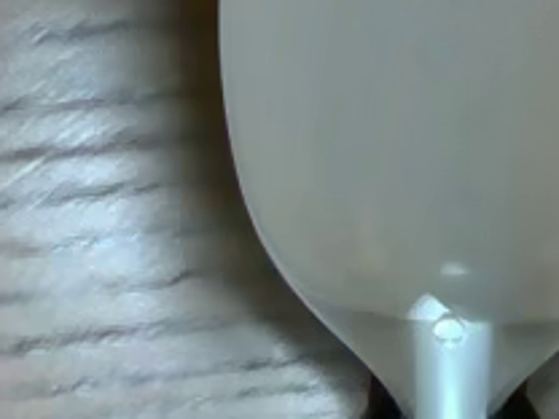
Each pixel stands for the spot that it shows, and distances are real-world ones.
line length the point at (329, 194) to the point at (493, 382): 2.9 centimeters
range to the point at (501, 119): 7.8 centimeters
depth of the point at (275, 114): 8.0 centimeters
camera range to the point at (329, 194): 8.4 centimeters
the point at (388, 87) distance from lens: 7.7 centimeters
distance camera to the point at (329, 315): 9.0 centimeters
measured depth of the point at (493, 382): 9.4 centimeters
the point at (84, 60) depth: 7.7 centimeters
